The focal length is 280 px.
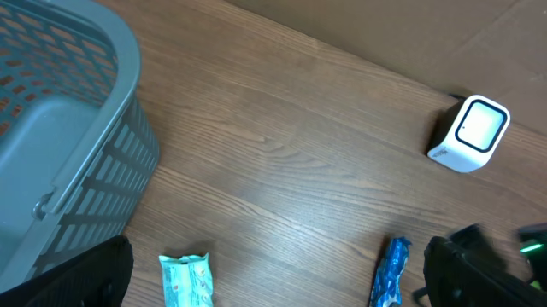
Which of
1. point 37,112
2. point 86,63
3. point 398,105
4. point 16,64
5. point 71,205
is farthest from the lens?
point 398,105

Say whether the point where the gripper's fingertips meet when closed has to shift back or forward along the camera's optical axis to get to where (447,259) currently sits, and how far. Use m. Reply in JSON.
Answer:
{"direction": "back", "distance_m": 0.019}

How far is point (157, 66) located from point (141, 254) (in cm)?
34.3

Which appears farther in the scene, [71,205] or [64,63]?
[64,63]

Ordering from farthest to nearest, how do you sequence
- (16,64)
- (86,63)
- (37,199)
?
(37,199) → (16,64) → (86,63)

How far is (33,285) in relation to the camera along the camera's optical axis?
0.062 meters

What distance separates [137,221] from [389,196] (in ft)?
1.467

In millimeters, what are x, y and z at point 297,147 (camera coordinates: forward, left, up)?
(523, -40, 13)

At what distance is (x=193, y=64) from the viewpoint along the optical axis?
54.4 cm

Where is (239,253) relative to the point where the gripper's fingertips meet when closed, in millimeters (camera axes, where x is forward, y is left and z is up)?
(363, 58, -130)

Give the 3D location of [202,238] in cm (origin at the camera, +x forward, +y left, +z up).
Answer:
(45.8, 12.1, -13.8)

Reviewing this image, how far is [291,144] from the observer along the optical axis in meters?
0.524

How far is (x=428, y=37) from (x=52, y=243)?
0.615 meters

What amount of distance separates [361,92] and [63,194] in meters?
0.527

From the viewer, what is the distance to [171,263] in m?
0.416

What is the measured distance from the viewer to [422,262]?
8.7 cm

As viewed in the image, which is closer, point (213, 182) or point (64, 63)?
point (64, 63)

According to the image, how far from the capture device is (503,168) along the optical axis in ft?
1.876

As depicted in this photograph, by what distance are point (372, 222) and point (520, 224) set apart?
30.9 cm

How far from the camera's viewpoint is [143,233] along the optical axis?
44.8 centimetres

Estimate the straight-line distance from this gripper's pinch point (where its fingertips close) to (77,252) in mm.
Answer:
288

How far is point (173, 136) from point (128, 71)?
10.95 inches

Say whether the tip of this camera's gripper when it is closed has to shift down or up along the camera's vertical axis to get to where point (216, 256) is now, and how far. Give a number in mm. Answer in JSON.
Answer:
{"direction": "down", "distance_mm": 133}

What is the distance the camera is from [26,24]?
0.948 feet

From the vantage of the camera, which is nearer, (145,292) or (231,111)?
(145,292)

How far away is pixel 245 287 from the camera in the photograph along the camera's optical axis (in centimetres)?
44.5

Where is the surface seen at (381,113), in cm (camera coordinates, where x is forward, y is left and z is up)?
(56.8, -21.7, 8.4)
